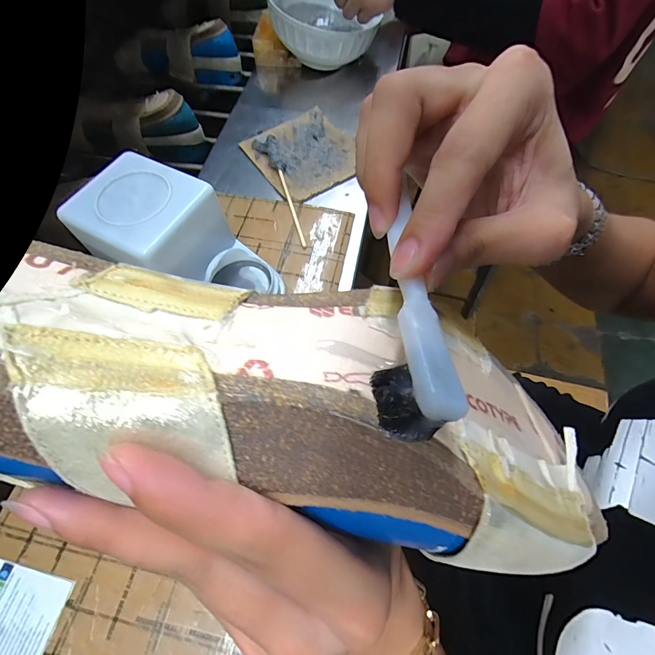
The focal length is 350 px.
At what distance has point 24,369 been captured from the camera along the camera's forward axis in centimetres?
8.4

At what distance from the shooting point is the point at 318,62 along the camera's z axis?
0.547 metres

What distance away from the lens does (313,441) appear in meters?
0.098

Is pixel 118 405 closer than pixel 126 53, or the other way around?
pixel 118 405

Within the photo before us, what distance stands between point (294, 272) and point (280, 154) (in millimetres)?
191

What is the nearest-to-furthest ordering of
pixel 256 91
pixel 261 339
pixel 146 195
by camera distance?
pixel 261 339
pixel 146 195
pixel 256 91

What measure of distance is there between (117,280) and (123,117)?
54.2 cm

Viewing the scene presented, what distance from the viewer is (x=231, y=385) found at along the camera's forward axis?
0.326 feet

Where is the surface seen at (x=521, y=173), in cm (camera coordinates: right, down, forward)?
(7.7, -6.1, 14.0)

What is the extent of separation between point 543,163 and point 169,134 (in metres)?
0.557

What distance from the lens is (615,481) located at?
0.603ft

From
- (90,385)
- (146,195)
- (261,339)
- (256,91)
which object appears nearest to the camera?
(90,385)

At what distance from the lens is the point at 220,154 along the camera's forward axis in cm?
50.6

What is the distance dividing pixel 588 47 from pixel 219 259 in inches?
19.43

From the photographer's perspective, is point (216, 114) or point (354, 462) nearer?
point (354, 462)

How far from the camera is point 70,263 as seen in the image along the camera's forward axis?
11.0 cm

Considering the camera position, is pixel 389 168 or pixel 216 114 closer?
pixel 389 168

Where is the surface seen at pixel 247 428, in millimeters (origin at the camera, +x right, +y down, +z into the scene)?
(-22, 28, 98)

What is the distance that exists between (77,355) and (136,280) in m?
0.032

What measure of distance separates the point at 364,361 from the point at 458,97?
0.343ft

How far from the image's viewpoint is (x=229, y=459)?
0.315ft

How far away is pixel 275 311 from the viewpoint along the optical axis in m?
0.123

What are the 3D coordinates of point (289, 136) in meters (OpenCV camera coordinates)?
(-0.054, -0.273, 0.506)
